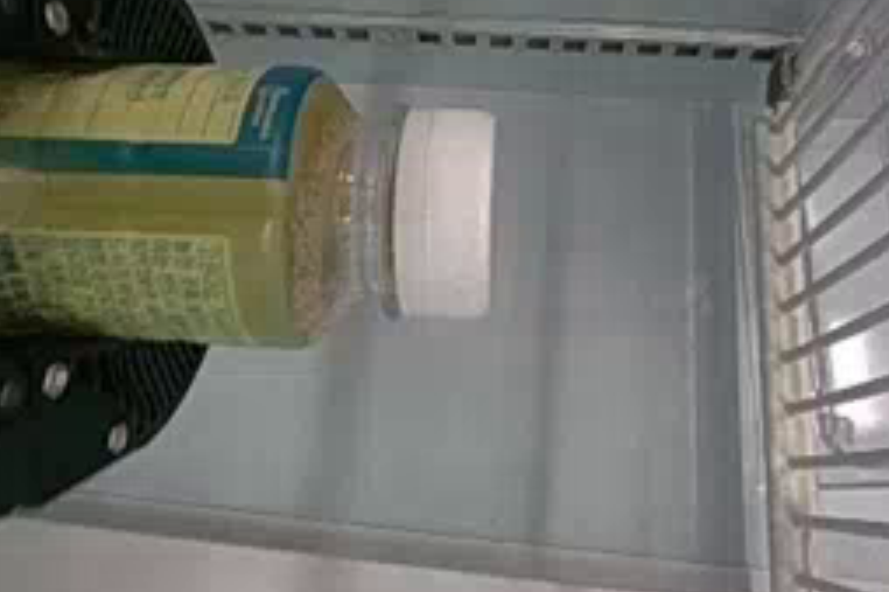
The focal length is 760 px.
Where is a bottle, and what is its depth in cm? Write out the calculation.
Position in the image: (141, 201)
Edge pixels: (159, 68), (159, 338)
Apparent size = 338 - 68 = 270 px
Real size ≈ 5.2 cm
Depth = focal length × real size / apparent size = 760 × 5.2 / 270 = 14.6 cm
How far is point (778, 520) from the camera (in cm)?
23.8
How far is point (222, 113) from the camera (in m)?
0.14
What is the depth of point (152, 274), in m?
0.14
